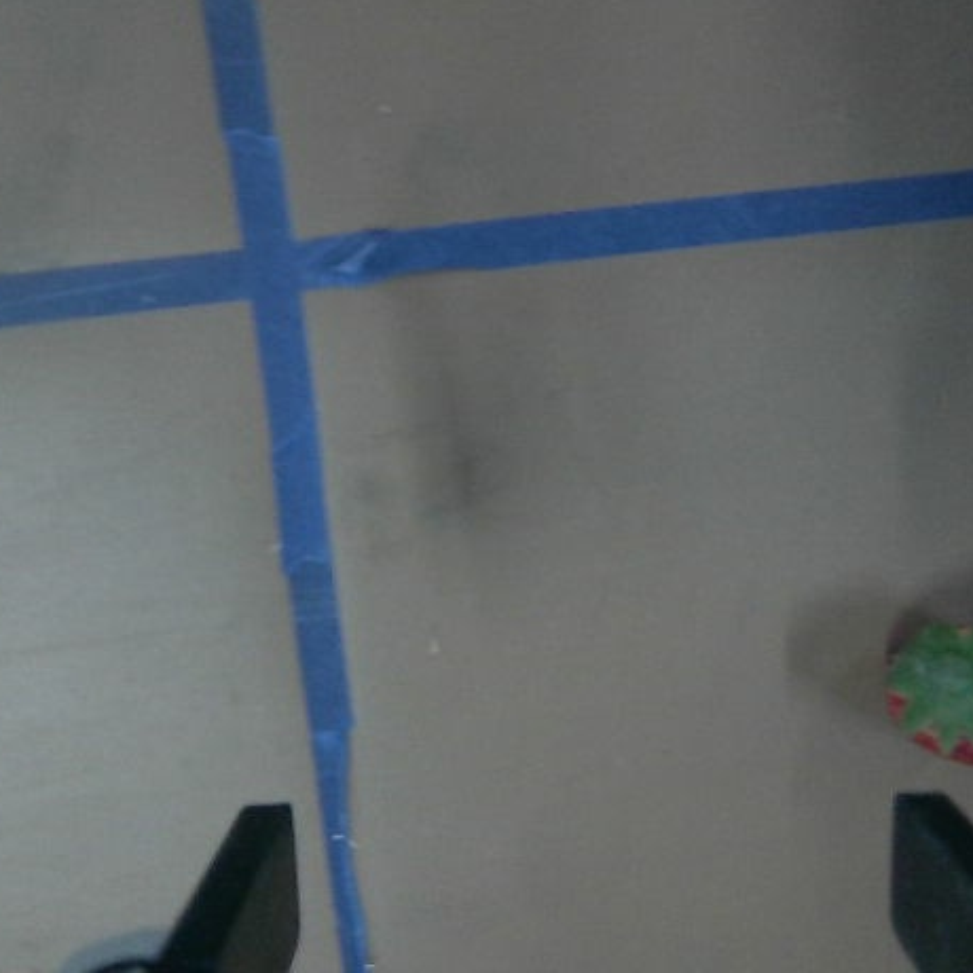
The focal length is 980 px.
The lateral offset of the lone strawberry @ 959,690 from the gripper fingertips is 8.4 cm to the right.
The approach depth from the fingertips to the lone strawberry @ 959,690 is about 5.4 cm.
